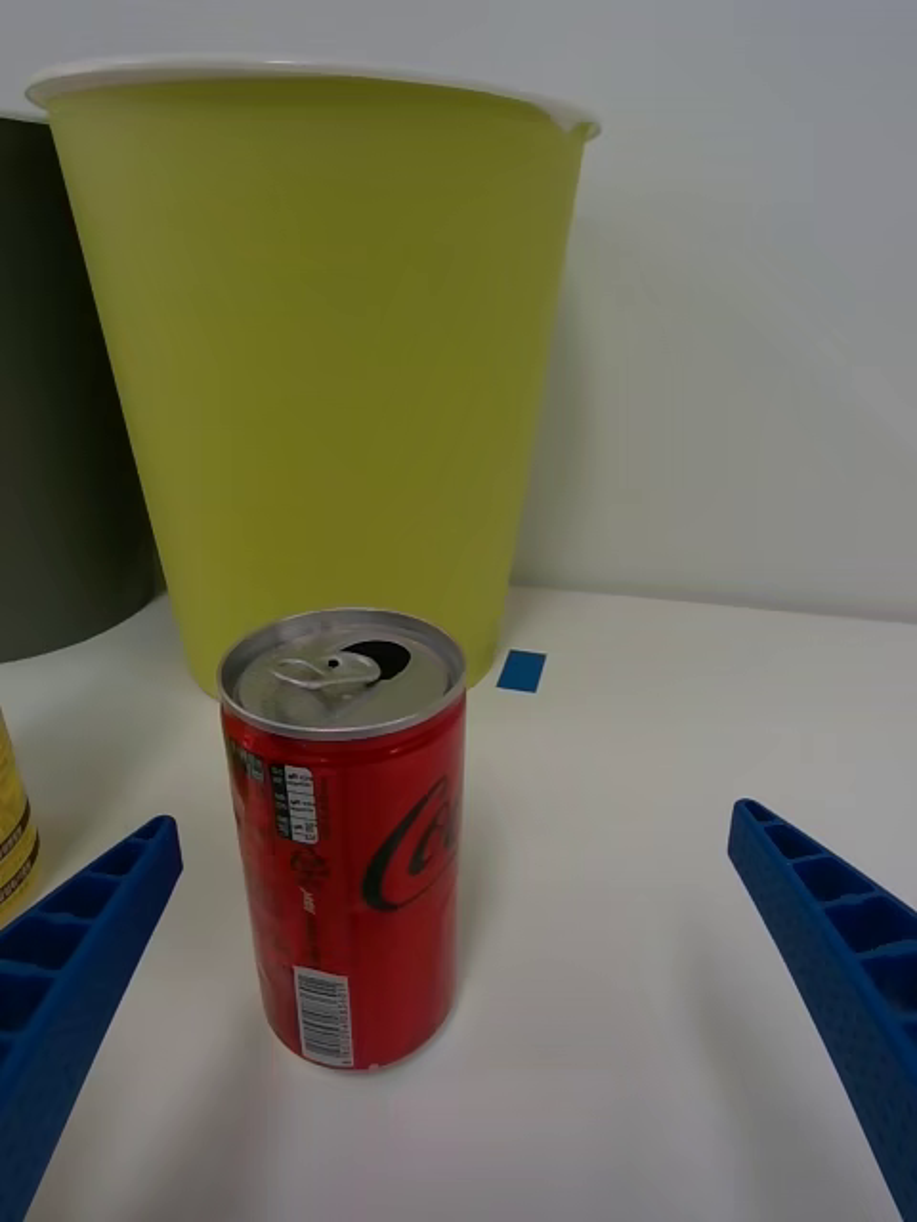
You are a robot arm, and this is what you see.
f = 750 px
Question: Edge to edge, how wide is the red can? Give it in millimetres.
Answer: 47

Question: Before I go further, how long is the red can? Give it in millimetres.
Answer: 109

